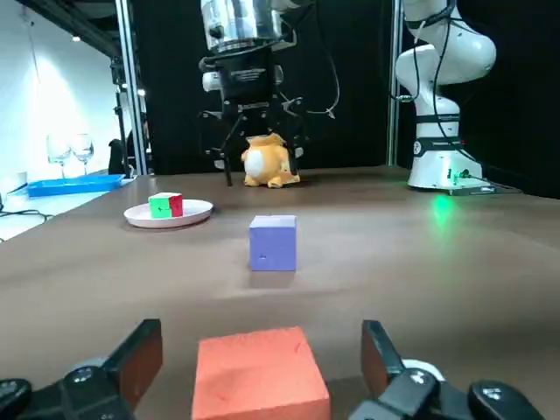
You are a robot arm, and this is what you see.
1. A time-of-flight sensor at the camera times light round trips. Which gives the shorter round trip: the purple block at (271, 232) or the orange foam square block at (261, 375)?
the orange foam square block
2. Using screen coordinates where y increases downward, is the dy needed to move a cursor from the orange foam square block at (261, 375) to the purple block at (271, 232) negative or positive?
negative
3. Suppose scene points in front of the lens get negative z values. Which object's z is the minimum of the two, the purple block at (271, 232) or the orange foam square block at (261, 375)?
the purple block
